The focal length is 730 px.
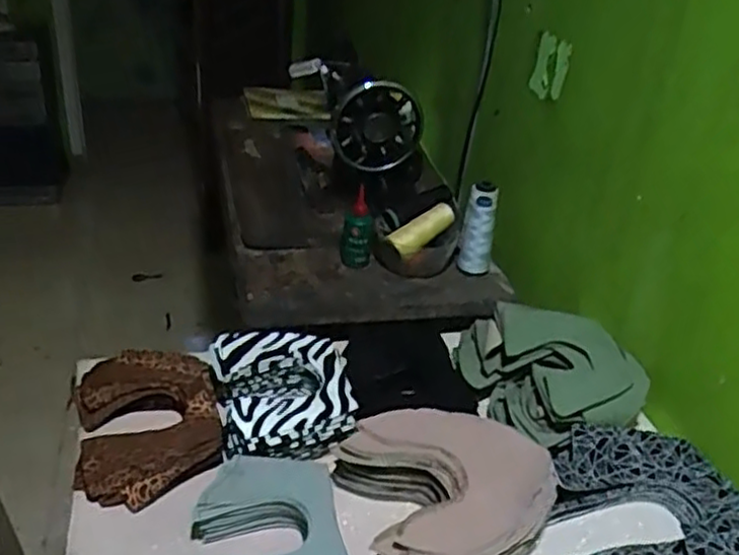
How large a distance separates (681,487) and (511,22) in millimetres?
667

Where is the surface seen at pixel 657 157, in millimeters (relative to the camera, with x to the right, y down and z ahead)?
(308, -128, 788)

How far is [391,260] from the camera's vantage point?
3.307 feet

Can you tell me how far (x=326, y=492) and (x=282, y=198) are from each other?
62.7 cm

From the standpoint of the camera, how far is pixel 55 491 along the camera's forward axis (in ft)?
5.431

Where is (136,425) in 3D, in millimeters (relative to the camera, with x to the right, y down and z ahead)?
(-235, 149, 727)

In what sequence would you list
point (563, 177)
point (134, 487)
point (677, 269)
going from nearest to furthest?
point (134, 487) < point (677, 269) < point (563, 177)

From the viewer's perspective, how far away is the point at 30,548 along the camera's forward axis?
1.397 metres

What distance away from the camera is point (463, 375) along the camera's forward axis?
0.812 metres

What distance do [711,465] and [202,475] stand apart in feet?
1.619

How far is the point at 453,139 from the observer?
1199 millimetres

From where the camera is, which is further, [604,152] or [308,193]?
[308,193]

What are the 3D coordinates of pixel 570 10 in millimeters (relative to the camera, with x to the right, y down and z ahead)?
(258, -343, 948)

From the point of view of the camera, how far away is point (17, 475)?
1631 millimetres

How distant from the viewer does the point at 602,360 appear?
80.0cm

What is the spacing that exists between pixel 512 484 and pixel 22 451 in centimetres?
135.6

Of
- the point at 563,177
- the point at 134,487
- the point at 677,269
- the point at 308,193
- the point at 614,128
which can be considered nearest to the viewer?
the point at 134,487

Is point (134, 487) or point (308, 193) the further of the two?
point (308, 193)

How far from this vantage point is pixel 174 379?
75.2 centimetres

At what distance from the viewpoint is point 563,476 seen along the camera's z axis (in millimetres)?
684

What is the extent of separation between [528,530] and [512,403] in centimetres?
16.2

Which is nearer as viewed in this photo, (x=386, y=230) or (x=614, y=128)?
(x=614, y=128)

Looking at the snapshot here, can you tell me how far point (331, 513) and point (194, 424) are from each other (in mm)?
179
